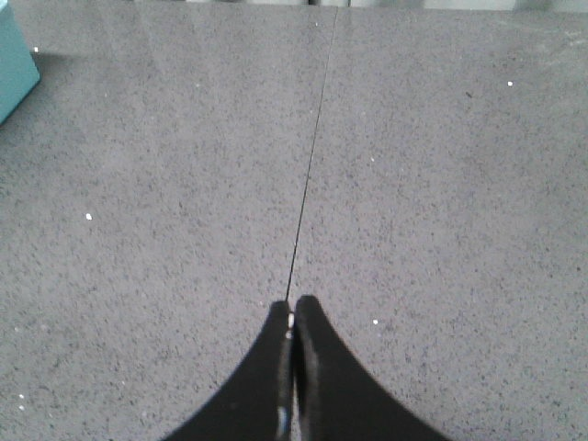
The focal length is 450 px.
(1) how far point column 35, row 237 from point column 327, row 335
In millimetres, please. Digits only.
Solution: 412
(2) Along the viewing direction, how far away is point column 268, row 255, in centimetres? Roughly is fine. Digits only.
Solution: 40
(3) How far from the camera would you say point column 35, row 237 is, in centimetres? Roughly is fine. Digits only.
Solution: 42
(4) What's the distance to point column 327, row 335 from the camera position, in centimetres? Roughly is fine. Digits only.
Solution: 9
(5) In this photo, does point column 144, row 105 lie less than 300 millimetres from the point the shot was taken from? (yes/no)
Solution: no
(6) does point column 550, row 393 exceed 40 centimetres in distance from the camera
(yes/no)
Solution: no
